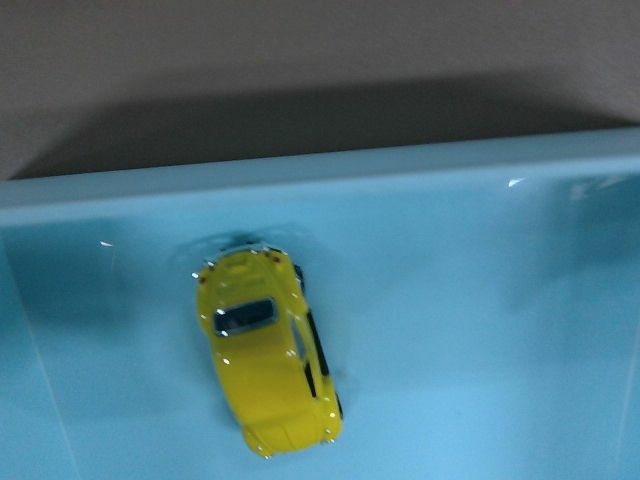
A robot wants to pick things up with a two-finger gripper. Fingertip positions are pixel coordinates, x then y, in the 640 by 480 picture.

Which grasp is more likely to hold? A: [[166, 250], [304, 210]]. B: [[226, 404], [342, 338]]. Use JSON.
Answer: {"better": "B", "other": "slips"}

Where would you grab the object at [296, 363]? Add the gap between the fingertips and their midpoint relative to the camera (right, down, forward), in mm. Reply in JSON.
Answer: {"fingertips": [[208, 354], [337, 321]], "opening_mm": 62, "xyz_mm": [-22, 46, 210]}

